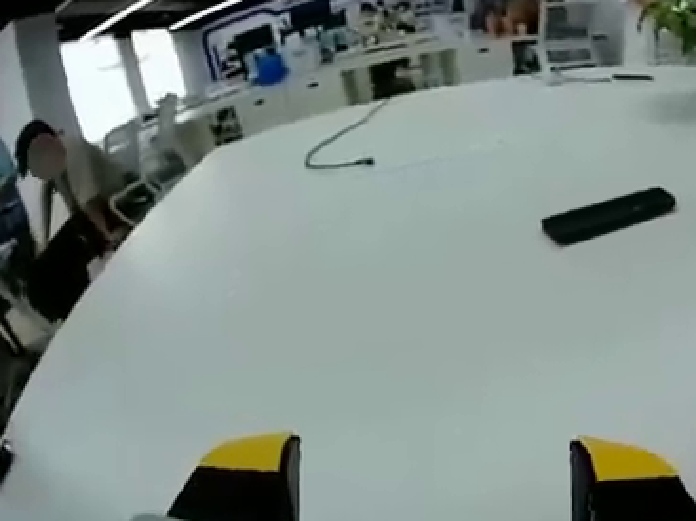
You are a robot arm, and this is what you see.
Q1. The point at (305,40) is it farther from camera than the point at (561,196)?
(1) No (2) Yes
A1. 2

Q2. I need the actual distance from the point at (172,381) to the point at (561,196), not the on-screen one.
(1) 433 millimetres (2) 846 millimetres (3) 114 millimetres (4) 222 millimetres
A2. 1

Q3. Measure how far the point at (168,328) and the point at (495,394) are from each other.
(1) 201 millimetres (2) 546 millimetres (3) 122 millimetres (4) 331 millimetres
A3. 4

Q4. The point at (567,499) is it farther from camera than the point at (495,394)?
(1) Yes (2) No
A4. 2

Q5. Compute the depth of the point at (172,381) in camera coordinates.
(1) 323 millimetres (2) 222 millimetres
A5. 1

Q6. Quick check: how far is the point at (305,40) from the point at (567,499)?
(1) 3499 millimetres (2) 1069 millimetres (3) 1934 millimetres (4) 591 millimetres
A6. 1

